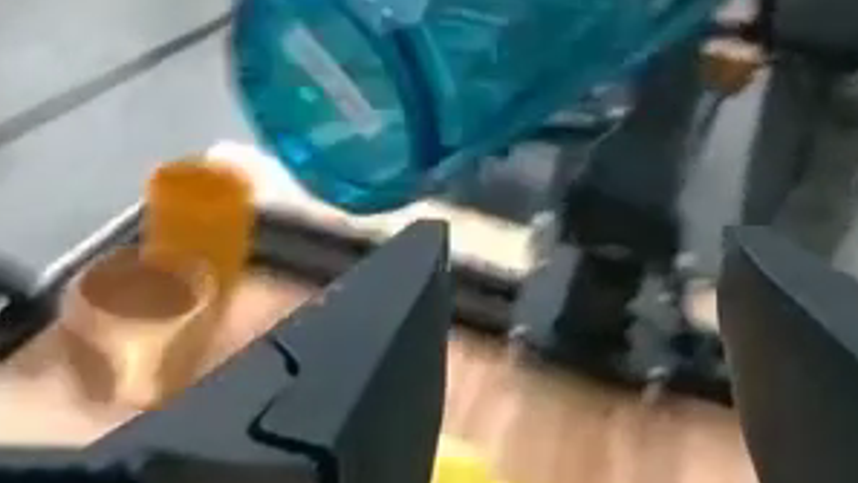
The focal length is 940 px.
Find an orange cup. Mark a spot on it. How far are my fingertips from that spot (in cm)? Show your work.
Where the fingertips would meet: at (601, 268), depth ≈ 11.0 cm
Orange cup: at (197, 198), depth ≈ 68.9 cm
Ahead = object depth − fingertip depth = 68.9 − 11.0 = 57.9 cm
Right of the fingertips ≈ -24.4 cm
Down from the fingertips ≈ 4.9 cm
Straight-line distance = √(ahead² + right² + down²) = √(57.9² + (-24.4)² + 4.9²) = 63.0 cm
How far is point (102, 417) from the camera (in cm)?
38.7
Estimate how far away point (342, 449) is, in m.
0.062
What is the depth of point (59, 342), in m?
0.622
